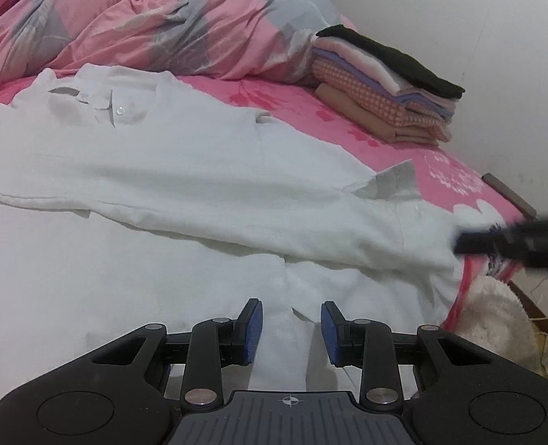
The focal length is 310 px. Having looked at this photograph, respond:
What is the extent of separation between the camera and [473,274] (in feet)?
0.917

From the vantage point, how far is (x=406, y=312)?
0.644 feet

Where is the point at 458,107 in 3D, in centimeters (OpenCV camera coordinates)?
(83.2, -53.9, 115.7)

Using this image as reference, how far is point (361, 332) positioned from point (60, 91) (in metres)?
0.496

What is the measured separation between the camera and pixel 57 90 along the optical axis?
34.8 cm

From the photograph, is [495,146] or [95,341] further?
[495,146]

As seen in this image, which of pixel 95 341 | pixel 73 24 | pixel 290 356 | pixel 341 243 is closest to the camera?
pixel 95 341

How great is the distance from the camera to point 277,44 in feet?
1.968

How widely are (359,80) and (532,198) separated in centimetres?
102.7

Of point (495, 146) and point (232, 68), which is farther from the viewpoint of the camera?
point (495, 146)

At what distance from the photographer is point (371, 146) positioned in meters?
0.477

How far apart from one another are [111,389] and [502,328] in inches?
12.76

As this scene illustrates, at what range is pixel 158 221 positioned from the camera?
0.189 meters

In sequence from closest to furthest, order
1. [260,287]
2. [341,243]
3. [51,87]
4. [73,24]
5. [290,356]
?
[290,356], [260,287], [341,243], [51,87], [73,24]

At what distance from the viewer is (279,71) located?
638mm

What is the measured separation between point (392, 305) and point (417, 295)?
30 millimetres

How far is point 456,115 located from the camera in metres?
1.173

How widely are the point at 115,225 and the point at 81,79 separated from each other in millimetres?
379

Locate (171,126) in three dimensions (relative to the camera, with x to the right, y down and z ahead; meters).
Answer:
(-0.119, -0.112, 0.331)

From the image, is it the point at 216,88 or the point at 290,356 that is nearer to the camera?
the point at 290,356

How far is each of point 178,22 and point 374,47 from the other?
14.64 inches

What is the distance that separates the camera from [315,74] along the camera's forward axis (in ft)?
2.154

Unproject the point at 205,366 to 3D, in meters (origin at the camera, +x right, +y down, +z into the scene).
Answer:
(-0.019, 0.038, 0.074)
